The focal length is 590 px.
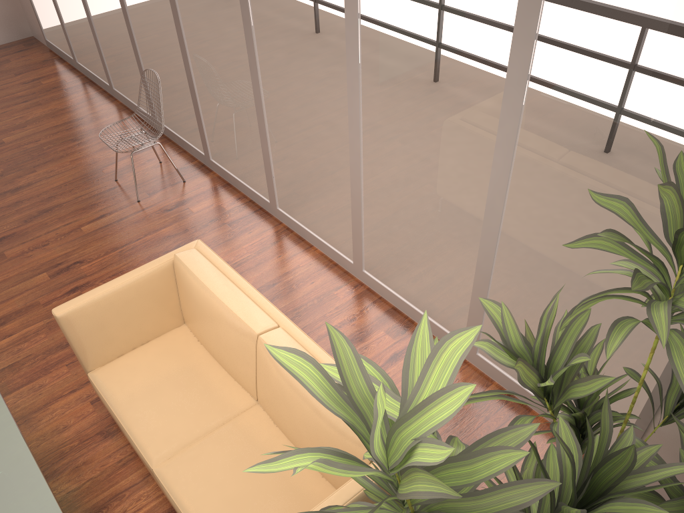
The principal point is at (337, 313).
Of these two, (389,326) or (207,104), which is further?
(207,104)

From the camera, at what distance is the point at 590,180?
234cm

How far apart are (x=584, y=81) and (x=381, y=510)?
1734 mm

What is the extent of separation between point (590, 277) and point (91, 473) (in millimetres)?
2703

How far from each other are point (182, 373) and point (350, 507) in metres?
1.85

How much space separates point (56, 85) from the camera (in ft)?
22.4

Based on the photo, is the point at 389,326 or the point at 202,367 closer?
the point at 202,367

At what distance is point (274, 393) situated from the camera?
2710mm

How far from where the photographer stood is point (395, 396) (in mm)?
1228

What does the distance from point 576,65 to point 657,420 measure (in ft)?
5.22

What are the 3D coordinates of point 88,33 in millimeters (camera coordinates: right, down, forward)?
(-2599, -2929, 6153)

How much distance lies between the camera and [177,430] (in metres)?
2.85

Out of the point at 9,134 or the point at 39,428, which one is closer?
the point at 39,428

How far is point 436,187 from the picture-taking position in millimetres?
3070

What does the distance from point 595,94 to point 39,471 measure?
2716 mm

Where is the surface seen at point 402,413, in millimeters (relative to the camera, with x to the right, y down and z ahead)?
(120, 185, 1092)

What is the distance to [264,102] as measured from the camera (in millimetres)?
4029

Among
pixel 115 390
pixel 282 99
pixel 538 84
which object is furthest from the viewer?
pixel 282 99

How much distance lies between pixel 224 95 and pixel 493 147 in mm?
2532

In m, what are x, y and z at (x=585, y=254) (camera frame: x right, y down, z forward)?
(1.06, -0.26, 2.53)

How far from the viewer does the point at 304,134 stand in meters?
3.83

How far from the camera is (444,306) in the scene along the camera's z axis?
3.53m

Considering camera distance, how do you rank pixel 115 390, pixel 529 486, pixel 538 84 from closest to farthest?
pixel 529 486 → pixel 538 84 → pixel 115 390
